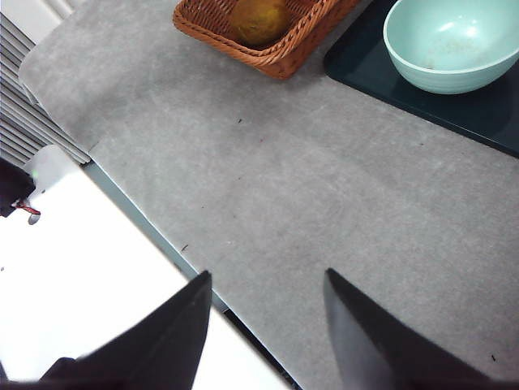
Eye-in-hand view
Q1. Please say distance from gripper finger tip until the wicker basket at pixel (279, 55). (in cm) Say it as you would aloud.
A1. Thirty centimetres.

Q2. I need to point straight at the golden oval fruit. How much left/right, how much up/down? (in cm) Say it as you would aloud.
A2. One centimetre to the left, then eleven centimetres up.

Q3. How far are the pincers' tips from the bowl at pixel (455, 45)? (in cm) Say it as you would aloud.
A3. Thirty-five centimetres.

